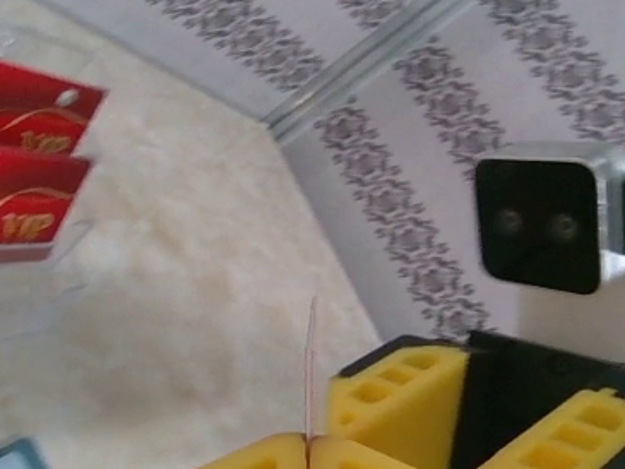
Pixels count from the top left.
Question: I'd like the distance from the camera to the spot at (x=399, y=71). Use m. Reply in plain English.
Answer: Roughly 0.887 metres.

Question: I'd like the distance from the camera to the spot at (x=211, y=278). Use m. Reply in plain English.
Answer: Roughly 0.519 metres.

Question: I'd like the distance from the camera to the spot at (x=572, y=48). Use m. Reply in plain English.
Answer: Roughly 0.791 metres.

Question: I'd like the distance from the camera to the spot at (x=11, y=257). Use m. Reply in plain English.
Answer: Roughly 0.307 metres.

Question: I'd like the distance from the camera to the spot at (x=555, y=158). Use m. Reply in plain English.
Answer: Roughly 0.194 metres.

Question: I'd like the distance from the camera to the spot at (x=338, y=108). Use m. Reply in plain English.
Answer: Roughly 0.918 metres.

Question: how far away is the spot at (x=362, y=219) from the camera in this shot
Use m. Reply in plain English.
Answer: The depth is 0.880 metres.

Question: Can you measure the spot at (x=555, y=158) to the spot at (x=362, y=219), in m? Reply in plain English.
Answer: About 0.686 metres.

